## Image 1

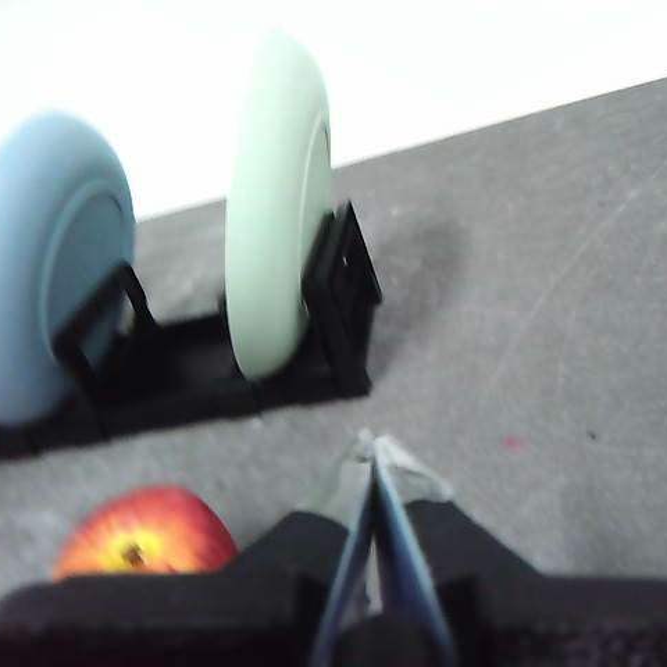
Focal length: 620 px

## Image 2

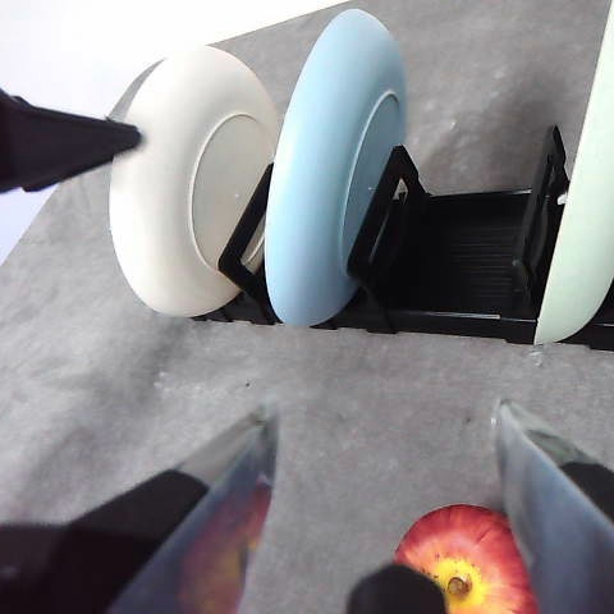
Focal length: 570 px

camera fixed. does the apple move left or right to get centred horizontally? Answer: left
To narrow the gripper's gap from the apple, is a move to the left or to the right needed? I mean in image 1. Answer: left
